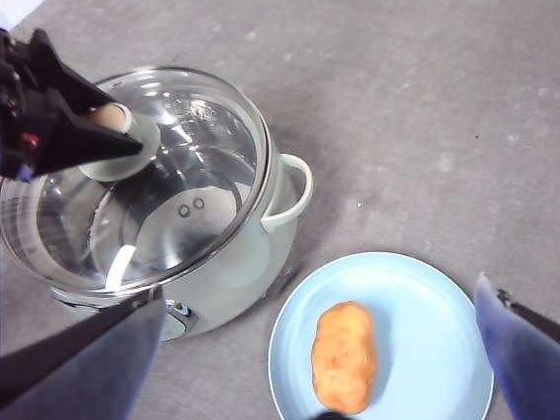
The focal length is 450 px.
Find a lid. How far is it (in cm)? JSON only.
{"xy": [92, 235], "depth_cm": 45.7}
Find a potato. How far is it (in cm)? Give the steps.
Position in the image: (343, 350)
Endpoints: (344, 302), (344, 412)
Apparent size = 412 - 302 = 110 px
Actual size ≈ 8.9 cm
Distance = focal length × actual size / apparent size = 450 × 8.9 / 110 = 36.4 cm
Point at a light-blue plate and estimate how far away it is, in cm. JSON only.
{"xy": [431, 395], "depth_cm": 9.8}
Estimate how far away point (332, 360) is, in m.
0.373
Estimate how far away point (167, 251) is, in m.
0.479
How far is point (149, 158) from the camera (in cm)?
36.7
